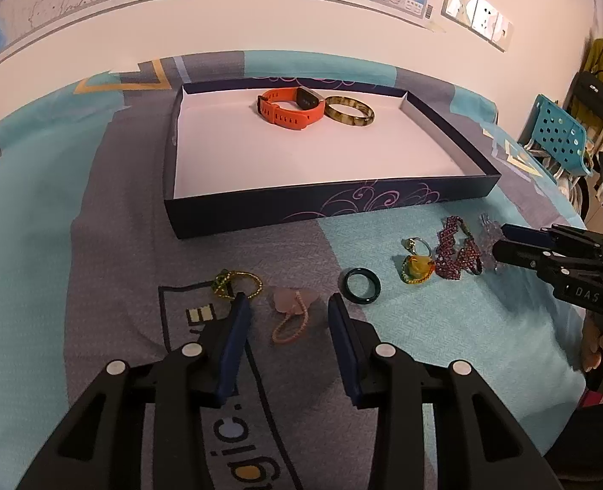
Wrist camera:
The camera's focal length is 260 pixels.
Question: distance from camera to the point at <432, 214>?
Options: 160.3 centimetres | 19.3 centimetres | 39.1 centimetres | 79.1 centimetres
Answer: 19.3 centimetres

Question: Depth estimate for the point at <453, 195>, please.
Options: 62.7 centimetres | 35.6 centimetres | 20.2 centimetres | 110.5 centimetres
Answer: 20.2 centimetres

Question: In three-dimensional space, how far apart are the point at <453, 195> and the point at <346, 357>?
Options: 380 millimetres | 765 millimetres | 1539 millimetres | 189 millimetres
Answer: 189 millimetres

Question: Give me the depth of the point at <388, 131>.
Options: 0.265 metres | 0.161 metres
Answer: 0.265 metres

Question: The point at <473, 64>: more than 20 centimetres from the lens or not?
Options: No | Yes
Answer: Yes

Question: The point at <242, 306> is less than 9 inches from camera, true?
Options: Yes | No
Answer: Yes

